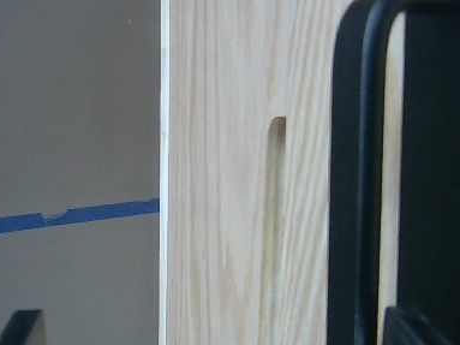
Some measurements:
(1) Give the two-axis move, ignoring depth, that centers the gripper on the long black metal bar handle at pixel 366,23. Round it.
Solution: right: 3 cm, up: 8 cm
